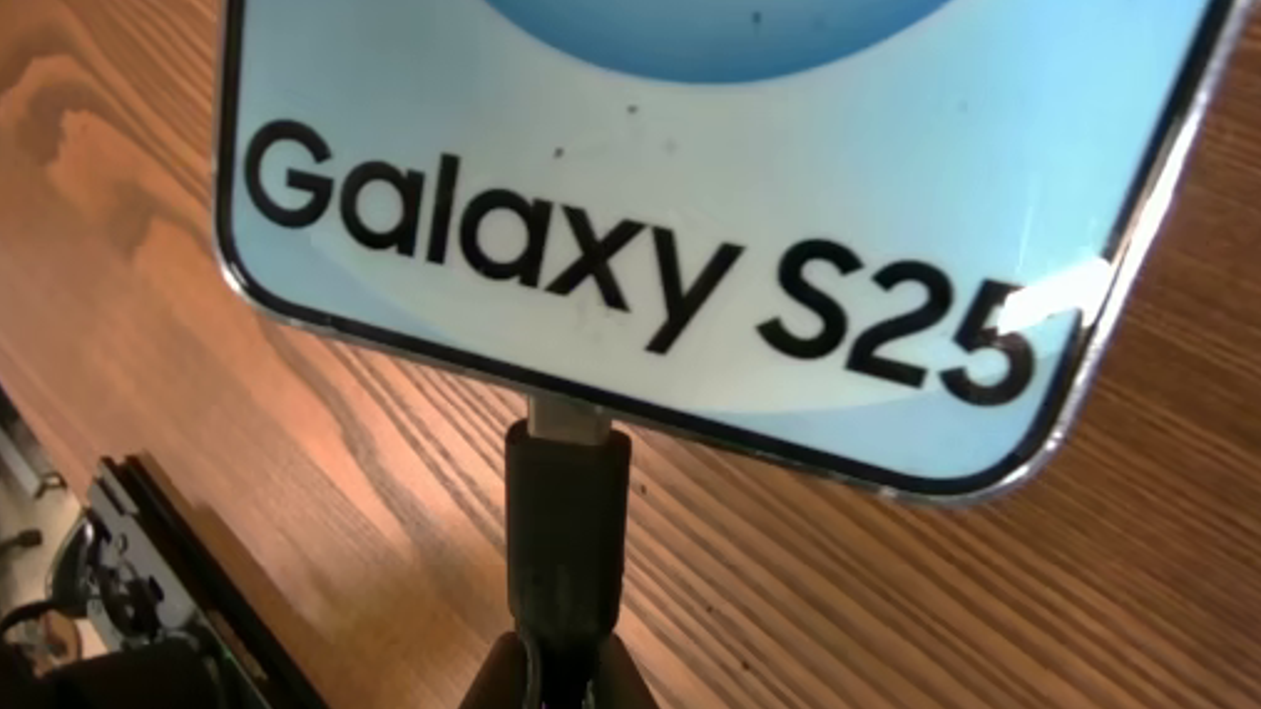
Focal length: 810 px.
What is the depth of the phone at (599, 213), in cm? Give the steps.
Real span ≈ 7.0 cm
Opposite edges: (217, 213), (1165, 213)
Span in the image = 1165 - 217 = 948 px
Distance from the camera = focal length * real span / span in the image = 810 * 7.0 / 948 = 6.0 cm
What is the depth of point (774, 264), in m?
0.06
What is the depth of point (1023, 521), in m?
0.21
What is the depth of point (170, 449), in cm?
42.4
